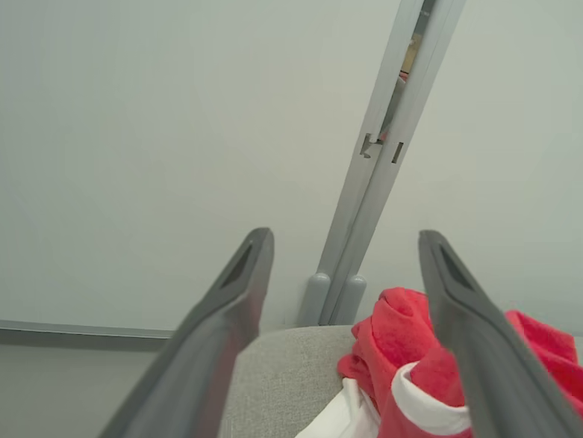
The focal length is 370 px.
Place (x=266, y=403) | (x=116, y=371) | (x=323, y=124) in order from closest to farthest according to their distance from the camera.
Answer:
(x=266, y=403) → (x=323, y=124) → (x=116, y=371)

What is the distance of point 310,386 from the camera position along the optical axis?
0.318 meters

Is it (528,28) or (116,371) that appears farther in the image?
(116,371)

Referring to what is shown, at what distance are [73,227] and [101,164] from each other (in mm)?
114

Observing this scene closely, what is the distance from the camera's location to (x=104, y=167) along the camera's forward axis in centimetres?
52.9

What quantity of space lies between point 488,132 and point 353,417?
1.596 ft

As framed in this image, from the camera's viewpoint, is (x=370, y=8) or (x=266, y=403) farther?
(x=370, y=8)

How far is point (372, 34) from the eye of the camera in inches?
18.80

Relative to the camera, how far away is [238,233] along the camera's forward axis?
0.603 metres

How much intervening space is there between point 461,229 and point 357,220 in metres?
0.201

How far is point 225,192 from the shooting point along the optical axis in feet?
1.863

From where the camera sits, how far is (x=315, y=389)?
0.315 meters

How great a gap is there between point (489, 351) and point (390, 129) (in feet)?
1.716

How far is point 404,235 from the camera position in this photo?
0.640 m

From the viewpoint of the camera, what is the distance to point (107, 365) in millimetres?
690

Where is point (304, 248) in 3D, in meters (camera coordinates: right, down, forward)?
(0.025, 0.051, 0.633)

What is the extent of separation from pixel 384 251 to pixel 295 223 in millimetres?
178

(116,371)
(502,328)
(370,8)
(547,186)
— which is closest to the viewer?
(502,328)

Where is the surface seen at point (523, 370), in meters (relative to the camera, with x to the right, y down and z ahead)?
(0.041, 0.027, 0.061)

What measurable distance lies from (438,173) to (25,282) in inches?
26.80

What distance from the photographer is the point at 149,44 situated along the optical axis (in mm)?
459

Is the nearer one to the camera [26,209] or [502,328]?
[502,328]

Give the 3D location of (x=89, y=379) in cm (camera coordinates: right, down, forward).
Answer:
(-34.3, 27.4, 66.2)
